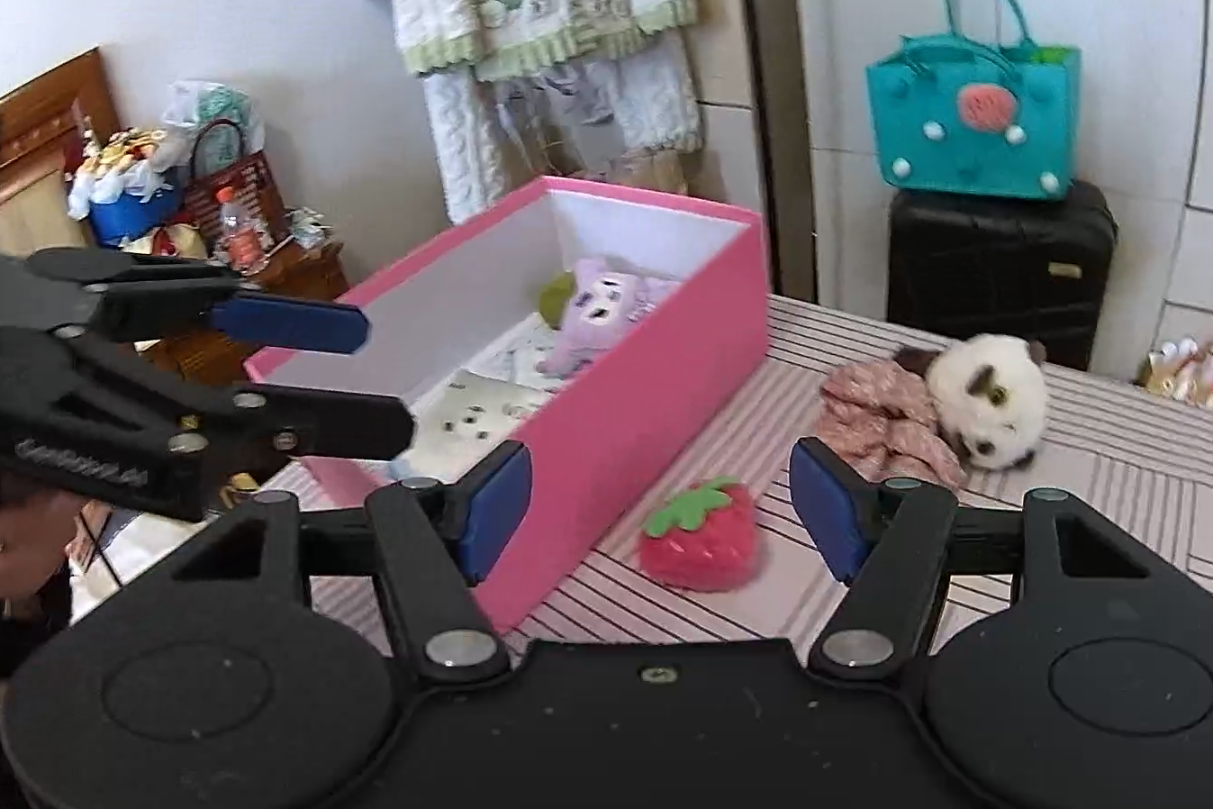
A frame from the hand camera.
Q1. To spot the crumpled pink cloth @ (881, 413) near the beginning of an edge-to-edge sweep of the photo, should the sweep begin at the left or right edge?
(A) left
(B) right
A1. B

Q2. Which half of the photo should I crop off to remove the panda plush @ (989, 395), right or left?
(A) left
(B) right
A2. B

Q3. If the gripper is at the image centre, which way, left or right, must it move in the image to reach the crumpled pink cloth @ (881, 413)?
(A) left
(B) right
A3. B

